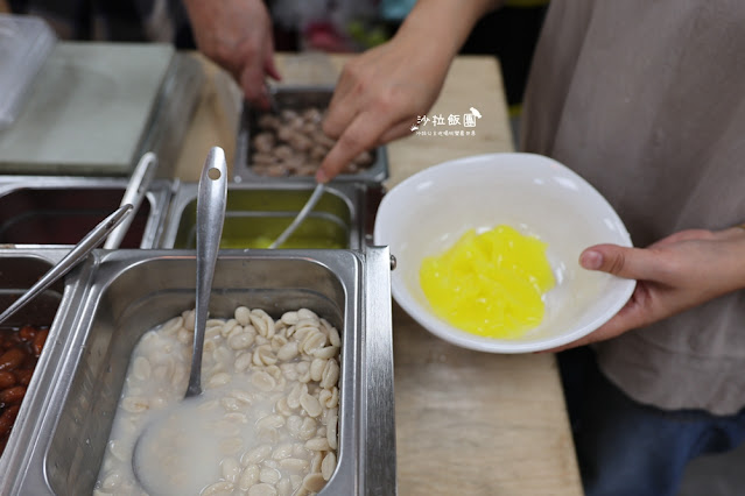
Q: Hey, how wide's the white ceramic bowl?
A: about 157 mm
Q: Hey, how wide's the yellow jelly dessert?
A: about 96 mm
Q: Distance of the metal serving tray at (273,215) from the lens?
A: about 636 mm
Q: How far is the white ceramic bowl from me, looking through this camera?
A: about 605 mm
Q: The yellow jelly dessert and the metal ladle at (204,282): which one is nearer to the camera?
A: the metal ladle
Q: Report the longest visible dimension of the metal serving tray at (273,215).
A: about 165 mm
